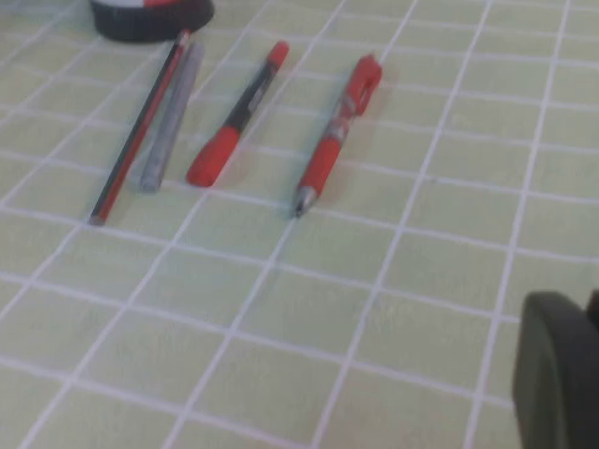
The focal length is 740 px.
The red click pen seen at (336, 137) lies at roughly 37.0 cm from the camera.
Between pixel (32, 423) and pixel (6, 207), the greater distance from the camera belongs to pixel (6, 207).
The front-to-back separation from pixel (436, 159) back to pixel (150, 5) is 10.1 cm.
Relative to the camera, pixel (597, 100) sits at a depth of 39.5 cm.
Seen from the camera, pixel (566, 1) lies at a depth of 47.6 cm.
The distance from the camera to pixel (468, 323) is 29.0 cm.
